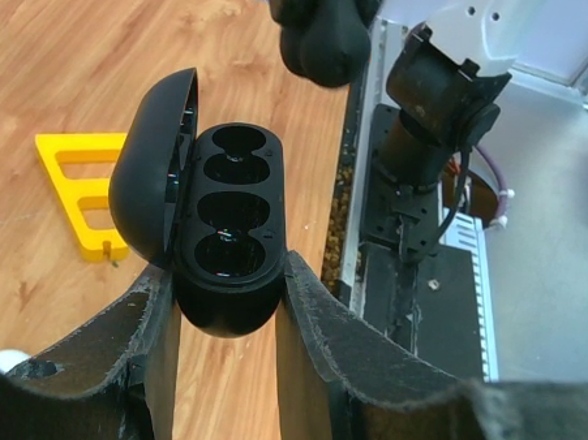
### Given the point at (471, 197) and the point at (51, 104), return the one farther from the camera.
point at (471, 197)

### Taking 30 inches as the threshold, is the point at (217, 415) beyond it from the camera?
nope

### What's the depth to the point at (303, 340) (inches)? Roughly is fine. Just the number.
4

### Depth of the point at (167, 13) from the viewer (inches)? Roughly is fine. Just the number.
26

### Is the point at (342, 1) nearer the camera than the point at (214, 201) is?
yep

### Straight-line distance, the point at (217, 415) to the point at (303, 340) (inches)? Roughly is fine. Just the number.
12

